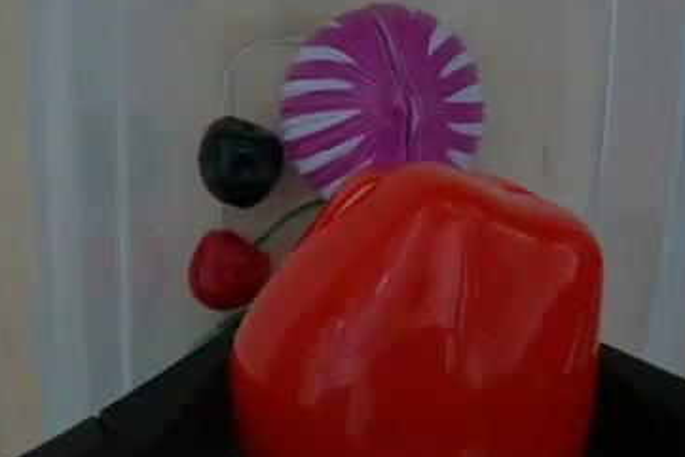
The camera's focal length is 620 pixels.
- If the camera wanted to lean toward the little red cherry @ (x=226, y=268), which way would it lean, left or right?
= left
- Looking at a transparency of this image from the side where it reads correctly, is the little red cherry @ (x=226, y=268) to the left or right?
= left
